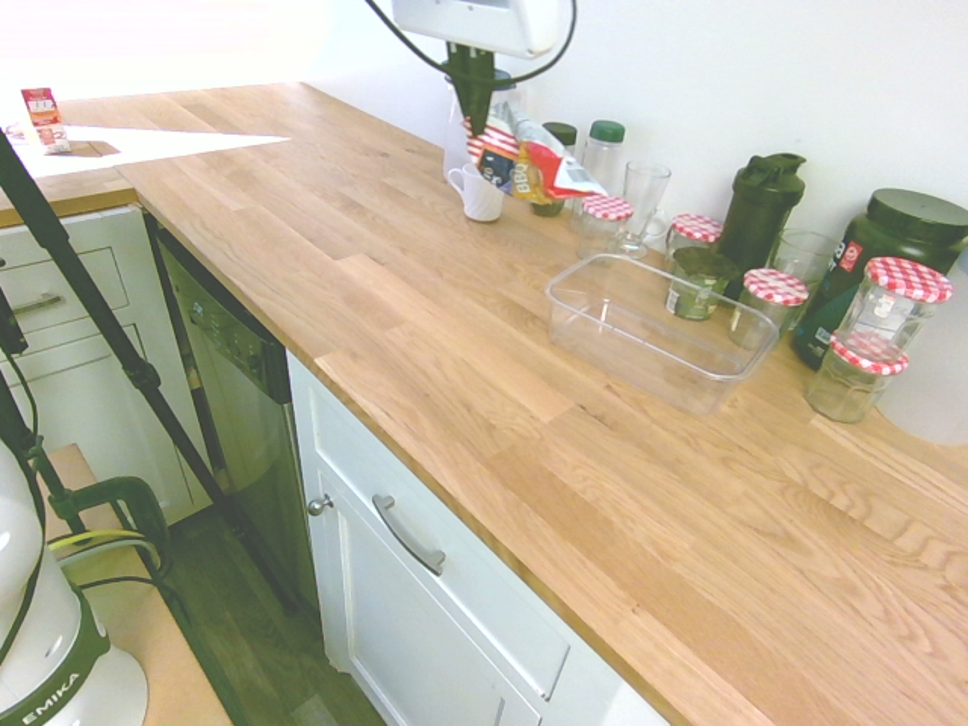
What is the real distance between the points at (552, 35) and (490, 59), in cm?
8.4
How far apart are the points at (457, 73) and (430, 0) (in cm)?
6.9
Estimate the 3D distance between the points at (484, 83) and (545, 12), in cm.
11.0
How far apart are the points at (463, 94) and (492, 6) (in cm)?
10.6
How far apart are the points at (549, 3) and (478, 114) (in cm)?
14.0
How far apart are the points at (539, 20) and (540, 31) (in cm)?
0.9
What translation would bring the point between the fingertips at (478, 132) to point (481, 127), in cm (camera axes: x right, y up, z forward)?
0.3, 0.0, -1.2
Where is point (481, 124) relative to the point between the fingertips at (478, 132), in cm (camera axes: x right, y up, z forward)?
0.3, 0.3, -1.5
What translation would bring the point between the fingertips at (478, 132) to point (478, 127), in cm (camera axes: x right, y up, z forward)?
0.0, -0.1, -1.5
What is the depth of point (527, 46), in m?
0.525
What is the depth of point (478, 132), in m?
0.650
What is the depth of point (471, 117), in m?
0.639
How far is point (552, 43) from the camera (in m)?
0.537
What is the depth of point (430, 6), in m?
0.583
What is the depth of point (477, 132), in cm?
64.8
